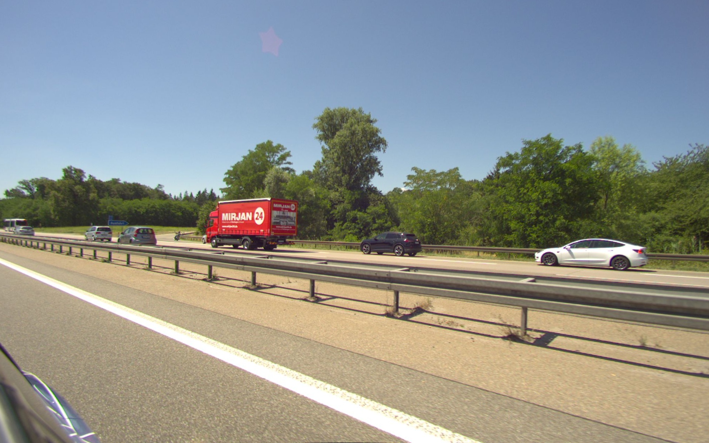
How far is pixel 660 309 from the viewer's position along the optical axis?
12.1 feet

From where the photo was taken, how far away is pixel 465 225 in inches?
1224

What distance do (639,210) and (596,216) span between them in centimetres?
298

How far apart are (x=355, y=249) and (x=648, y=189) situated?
22.6m

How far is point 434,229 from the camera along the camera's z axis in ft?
106

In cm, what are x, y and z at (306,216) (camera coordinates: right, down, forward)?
(-297, -24, 2558)

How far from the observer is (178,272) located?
39.1 ft

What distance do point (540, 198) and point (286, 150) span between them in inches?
1986

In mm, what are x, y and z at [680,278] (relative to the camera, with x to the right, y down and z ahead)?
(12577, 2130, 13974)

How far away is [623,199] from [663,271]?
11.0m

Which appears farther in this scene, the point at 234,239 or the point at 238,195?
the point at 238,195

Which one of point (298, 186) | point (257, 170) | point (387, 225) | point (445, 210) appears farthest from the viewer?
point (387, 225)

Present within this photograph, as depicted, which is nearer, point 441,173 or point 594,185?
point 594,185

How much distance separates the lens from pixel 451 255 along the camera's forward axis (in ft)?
86.2

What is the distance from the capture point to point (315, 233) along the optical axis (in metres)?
26.1

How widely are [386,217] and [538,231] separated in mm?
53547

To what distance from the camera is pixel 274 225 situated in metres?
25.3

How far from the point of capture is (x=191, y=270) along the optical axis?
488 inches

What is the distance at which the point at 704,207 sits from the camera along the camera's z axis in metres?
39.2

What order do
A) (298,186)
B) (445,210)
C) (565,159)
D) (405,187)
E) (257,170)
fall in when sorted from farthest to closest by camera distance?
(257,170) → (298,186) → (405,187) → (445,210) → (565,159)

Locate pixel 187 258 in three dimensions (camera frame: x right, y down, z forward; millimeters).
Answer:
(-4371, 1025, 9990)

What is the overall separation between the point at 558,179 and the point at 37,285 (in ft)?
88.1

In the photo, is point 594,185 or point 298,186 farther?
point 298,186
